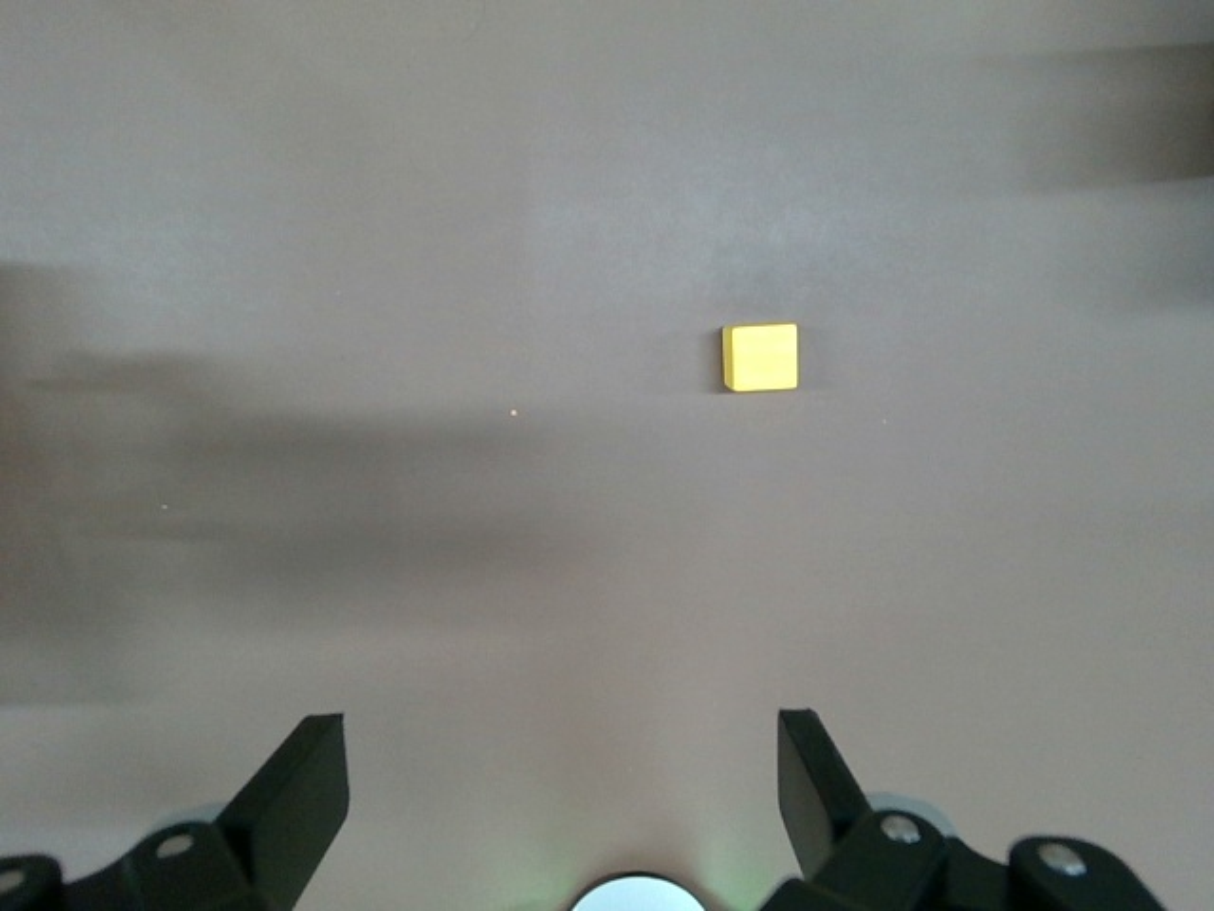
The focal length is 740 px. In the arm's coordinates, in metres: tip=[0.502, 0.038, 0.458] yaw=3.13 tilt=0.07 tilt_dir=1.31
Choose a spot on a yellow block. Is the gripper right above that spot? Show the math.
Yellow block: pixel (761, 352)
Spot straight below the gripper: (602, 428)
Offset right in the picture ≈ 0.123 m
Offset up in the picture ≈ 0.063 m
Picture right, in the arm's axes = (cos(yaw), sin(yaw)) = (cos(3.13), sin(3.13)) = (-1.000, 0.012)
Picture up, in the arm's axes = (-sin(yaw), cos(yaw)) = (-0.012, -1.000)
Move = offset right * picture right + offset up * picture up = 0.123 * (-1.000, 0.012) + 0.063 * (-0.012, -1.000) = (-0.124, -0.062) m
Target = tip + move = (0.502, 0.038) + (-0.124, -0.062) = (0.378, -0.024) m
Length of the move = sqrt((-0.124)^2 + (-0.062)^2) = 0.139 m
Lined up (within 0.02 m)? 0.139 >= 0.02, so no
